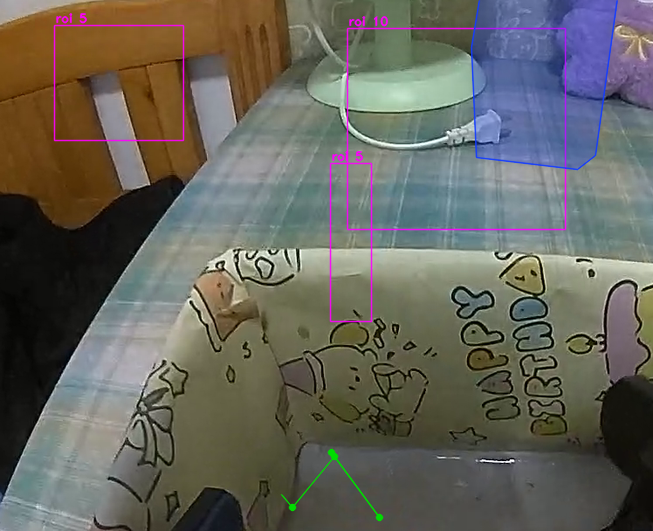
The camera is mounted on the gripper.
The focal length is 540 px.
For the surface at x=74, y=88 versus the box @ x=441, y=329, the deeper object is the surface at x=74, y=88.
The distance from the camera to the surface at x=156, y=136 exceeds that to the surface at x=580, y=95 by 237 millimetres.
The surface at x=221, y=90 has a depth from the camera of 659 millimetres.
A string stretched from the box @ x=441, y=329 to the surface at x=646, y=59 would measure 432 millimetres.
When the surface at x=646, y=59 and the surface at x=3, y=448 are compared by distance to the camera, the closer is the surface at x=646, y=59.
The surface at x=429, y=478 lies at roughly 183 millimetres from the camera.
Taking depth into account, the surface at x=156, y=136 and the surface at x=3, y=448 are 442 millimetres apart.
